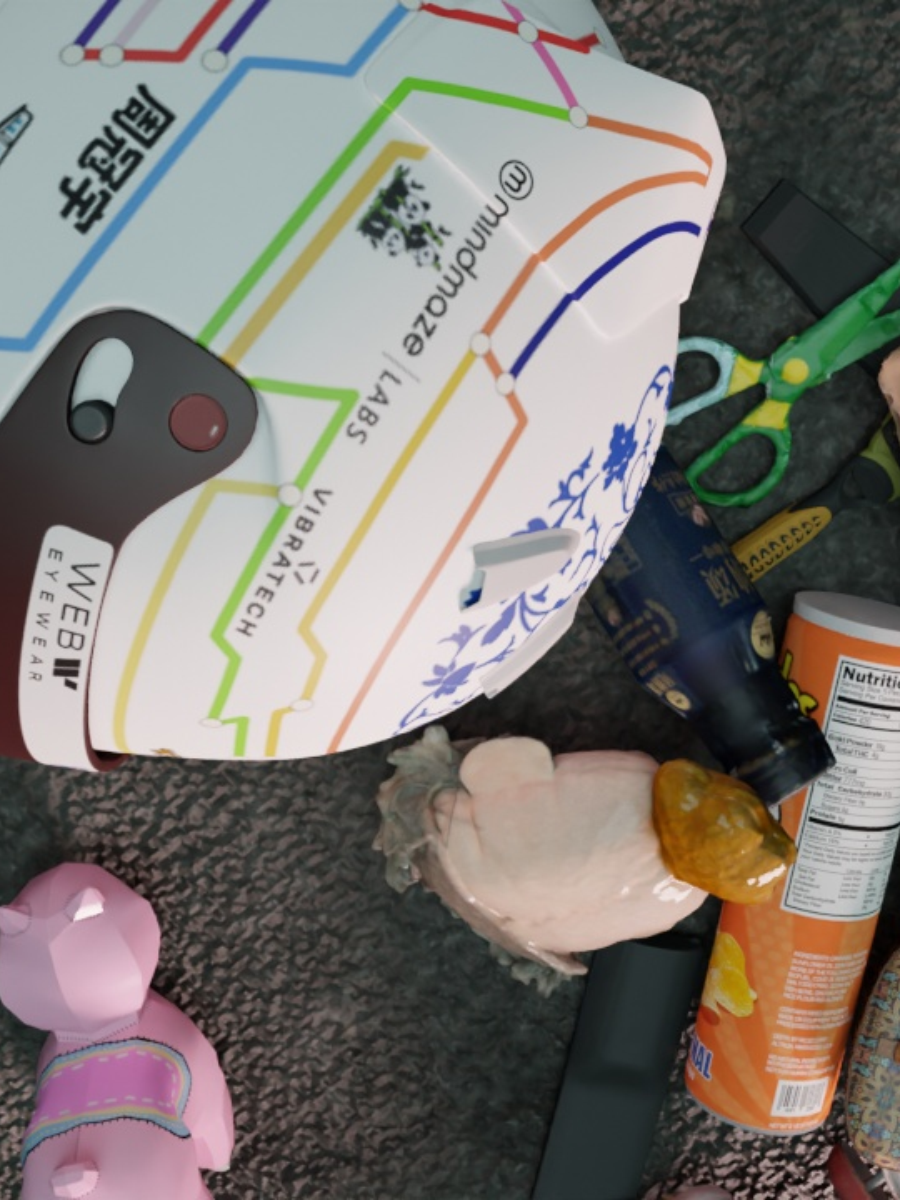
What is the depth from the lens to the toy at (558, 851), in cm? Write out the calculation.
Opposite edges: (376, 800), (796, 857)
Actual size parallel to the image plane ≈ 15.8 cm
Apparent size = sqrt((796 - 376)^2 + (857 - 800)^2) = 424 px
Focal length ≈ 1530 px
Depth = focal length * actual size / apparent size = 1530 * 15.8 / 424 = 57.0 cm
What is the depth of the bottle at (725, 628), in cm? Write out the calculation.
Opposite edges: (630, 516), (802, 789)
Actual size parallel to the image plane ≈ 12.0 cm
Apparent size = sqrt((802 - 630)^2 + (789 - 516)^2) = 323 px
Depth = focal length * actual size / apparent size = 1530 * 12.0 / 323 = 56.8 cm
